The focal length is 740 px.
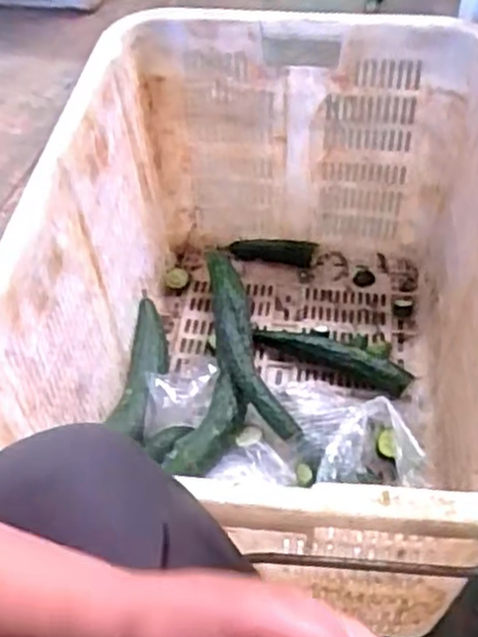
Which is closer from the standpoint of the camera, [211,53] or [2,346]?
[2,346]

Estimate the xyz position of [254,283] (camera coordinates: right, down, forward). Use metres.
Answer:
(0.023, -0.052, 1.111)

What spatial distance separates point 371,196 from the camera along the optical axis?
1.11 m

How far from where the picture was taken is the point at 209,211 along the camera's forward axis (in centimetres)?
111.5

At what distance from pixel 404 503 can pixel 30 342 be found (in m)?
0.37

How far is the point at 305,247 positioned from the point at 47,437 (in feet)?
2.54

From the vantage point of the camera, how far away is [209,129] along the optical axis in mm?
1016

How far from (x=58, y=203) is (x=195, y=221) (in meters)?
0.40

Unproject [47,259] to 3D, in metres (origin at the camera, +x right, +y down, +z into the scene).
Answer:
(-0.181, -0.055, 0.710)

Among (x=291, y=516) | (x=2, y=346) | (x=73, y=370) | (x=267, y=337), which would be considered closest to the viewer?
(x=291, y=516)

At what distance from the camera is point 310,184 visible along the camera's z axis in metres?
1.11

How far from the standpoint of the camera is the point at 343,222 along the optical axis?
3.716ft

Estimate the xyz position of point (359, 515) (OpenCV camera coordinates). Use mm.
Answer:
(79, 128, 479)

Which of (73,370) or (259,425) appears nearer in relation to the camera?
(73,370)

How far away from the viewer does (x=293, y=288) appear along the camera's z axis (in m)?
1.10

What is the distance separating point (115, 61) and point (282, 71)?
0.741ft

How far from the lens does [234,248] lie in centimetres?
115.6

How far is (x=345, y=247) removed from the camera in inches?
45.24

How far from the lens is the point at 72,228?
2.561ft

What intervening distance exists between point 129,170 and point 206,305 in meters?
0.22

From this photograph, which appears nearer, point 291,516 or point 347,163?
point 291,516

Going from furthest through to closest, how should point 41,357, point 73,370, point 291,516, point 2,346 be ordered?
point 73,370
point 41,357
point 2,346
point 291,516

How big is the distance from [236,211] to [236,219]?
15 mm
